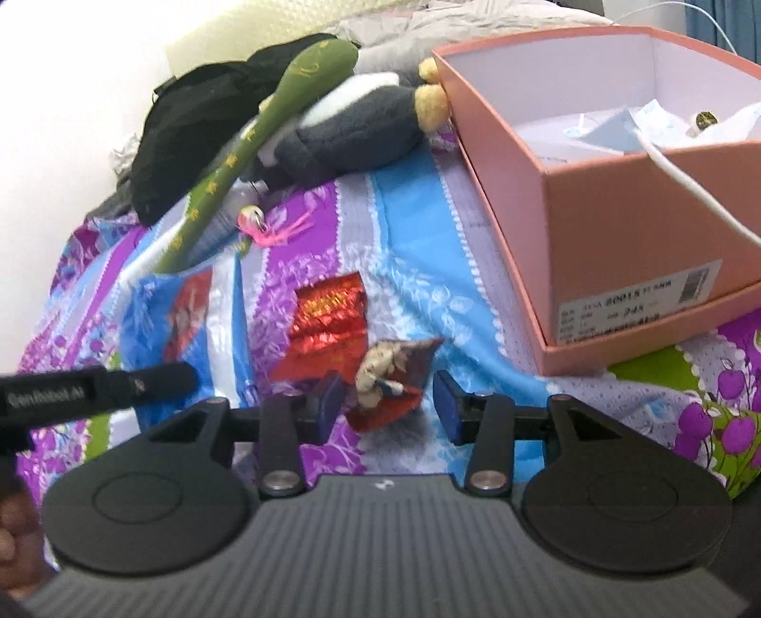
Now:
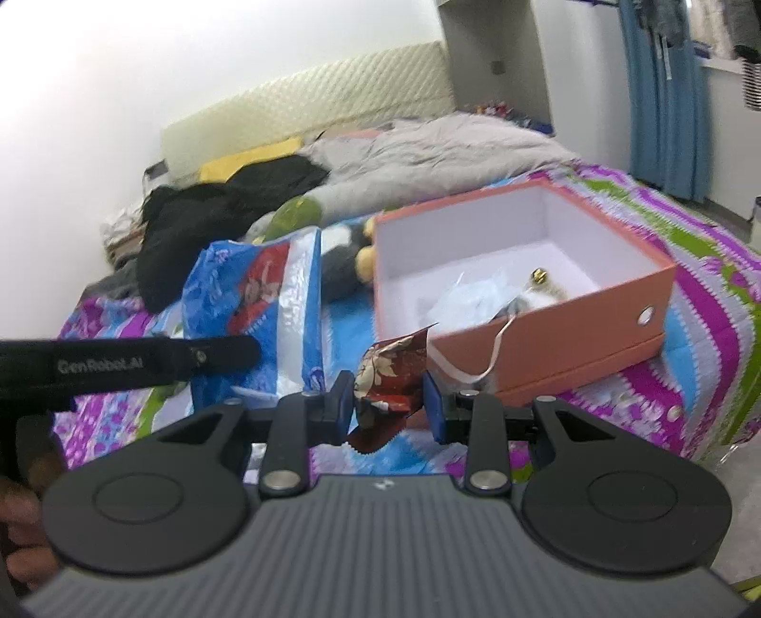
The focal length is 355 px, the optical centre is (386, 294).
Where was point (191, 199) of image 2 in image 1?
[188, 86]
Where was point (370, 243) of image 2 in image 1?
[431, 83]
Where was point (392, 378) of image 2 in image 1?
moved
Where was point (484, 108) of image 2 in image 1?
out of view
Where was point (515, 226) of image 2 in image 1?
[621, 81]
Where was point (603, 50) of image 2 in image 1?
out of view
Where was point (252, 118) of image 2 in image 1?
[267, 18]
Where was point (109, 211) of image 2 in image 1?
[117, 137]
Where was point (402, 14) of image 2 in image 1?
out of view
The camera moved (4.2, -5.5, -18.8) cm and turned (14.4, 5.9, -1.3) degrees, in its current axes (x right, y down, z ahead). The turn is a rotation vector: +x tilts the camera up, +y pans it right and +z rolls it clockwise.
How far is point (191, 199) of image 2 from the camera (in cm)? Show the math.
Match in image 1: (188, 86)
Lens distortion: too large to triangulate
Depth ≈ 80.9 cm
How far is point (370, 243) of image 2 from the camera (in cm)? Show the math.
Match in image 1: (431, 83)
Lens distortion: too large to triangulate
Depth ≈ 60.4 cm
